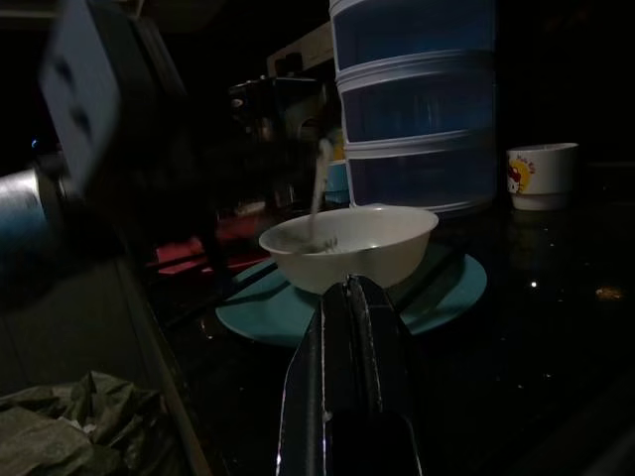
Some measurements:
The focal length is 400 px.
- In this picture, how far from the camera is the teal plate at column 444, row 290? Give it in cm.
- About 29.2 centimetres
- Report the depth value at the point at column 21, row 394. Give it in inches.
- About 41.8 inches
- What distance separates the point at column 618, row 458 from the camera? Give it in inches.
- About 7.2 inches
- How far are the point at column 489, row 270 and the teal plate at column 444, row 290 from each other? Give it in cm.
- About 8.9 centimetres
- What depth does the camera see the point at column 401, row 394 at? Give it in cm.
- About 6.7 centimetres
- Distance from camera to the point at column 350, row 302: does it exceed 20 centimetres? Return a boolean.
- False
